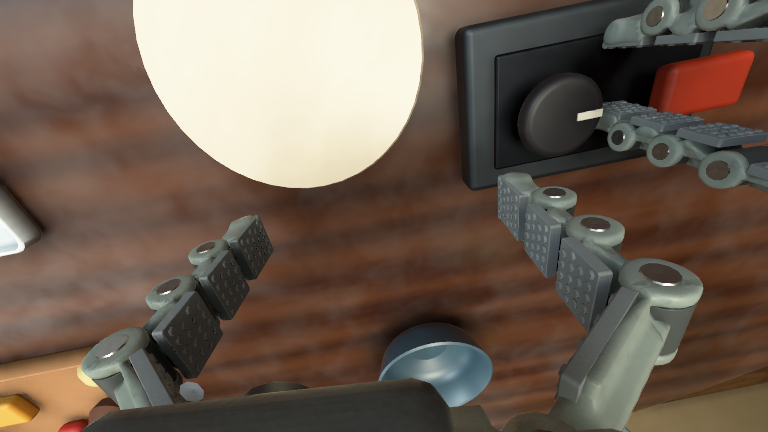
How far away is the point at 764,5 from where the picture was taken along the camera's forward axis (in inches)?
3.98

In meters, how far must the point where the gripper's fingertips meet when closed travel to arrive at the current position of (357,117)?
0.063

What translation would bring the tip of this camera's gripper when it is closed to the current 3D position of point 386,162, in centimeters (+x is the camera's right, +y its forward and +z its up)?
(0.5, 7.0, 3.9)

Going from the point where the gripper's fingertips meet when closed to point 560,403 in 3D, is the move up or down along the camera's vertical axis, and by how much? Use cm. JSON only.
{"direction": "down", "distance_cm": 3.7}

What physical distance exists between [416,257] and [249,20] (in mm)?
202

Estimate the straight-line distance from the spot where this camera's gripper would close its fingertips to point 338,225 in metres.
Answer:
0.099

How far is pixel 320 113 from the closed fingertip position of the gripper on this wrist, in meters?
0.070

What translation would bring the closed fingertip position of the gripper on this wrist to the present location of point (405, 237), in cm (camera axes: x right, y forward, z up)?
(2.1, 10.4, -1.9)

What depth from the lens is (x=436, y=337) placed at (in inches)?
10.32

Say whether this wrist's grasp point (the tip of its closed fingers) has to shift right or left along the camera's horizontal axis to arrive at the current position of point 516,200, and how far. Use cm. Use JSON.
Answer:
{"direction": "right", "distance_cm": 5.6}

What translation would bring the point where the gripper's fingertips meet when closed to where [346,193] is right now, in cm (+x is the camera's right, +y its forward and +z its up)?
(-2.6, 7.9, 1.7)

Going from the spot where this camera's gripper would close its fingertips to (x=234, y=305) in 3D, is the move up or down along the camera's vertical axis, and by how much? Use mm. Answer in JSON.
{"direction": "down", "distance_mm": 36}

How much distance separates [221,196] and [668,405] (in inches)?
116.94

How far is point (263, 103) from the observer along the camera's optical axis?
0.541 feet

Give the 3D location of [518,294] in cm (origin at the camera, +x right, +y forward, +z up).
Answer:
(13.5, 30.2, -7.9)

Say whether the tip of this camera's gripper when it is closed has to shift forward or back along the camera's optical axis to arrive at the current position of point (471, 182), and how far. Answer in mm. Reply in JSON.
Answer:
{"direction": "forward", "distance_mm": 55}

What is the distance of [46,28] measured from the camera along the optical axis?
164mm

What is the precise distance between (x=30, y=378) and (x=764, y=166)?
53.9 cm

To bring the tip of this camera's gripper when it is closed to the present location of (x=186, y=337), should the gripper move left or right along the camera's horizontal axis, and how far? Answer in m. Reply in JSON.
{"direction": "left", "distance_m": 0.060}

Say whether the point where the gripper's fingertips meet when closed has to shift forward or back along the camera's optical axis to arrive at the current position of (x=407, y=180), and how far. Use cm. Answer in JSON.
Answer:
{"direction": "forward", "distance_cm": 7.9}
